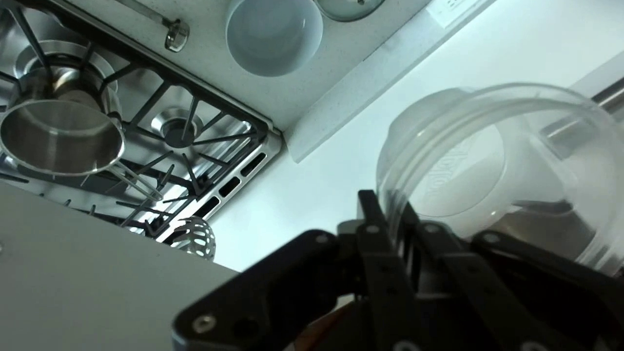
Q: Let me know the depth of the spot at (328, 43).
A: The distance from the camera to the spot at (328, 43) is 771 mm.
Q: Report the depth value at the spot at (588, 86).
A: The distance between the lens and the spot at (588, 86) is 242 mm.
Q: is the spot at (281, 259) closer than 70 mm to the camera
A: Nope.
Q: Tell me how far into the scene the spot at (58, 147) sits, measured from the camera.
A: In camera coordinates, the spot at (58, 147) has a depth of 654 mm.
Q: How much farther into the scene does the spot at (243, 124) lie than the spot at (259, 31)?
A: Compared with the spot at (259, 31), the spot at (243, 124) is farther from the lens by 175 mm.
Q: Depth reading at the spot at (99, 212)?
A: From where the picture was taken, the spot at (99, 212) is about 929 mm away.
